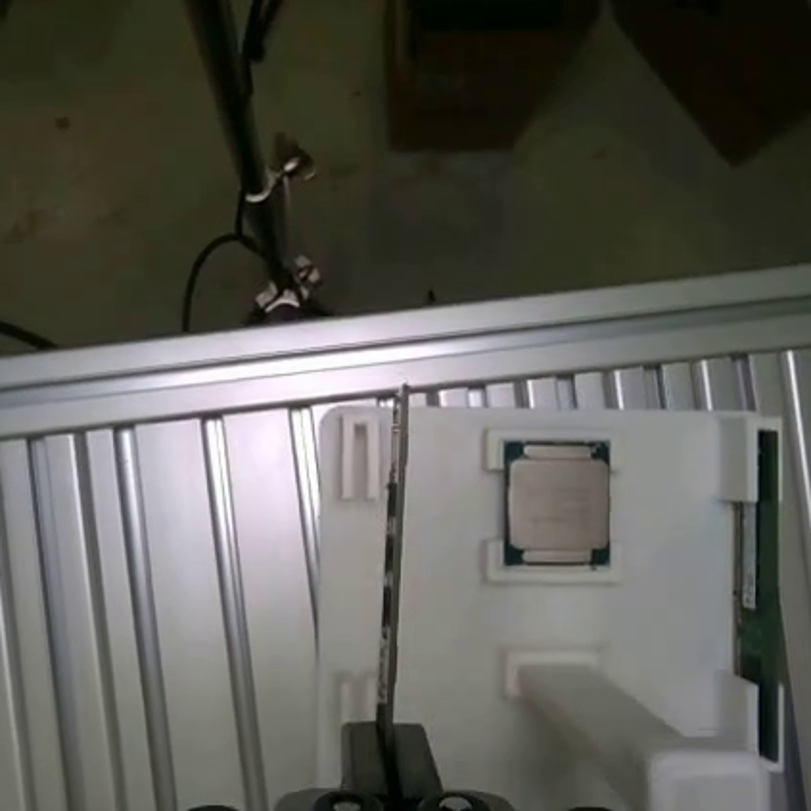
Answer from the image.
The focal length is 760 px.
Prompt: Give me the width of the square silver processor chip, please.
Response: I'd say 4.4 centimetres.

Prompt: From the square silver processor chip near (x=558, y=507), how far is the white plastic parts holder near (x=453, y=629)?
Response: My estimate is 6.9 centimetres.

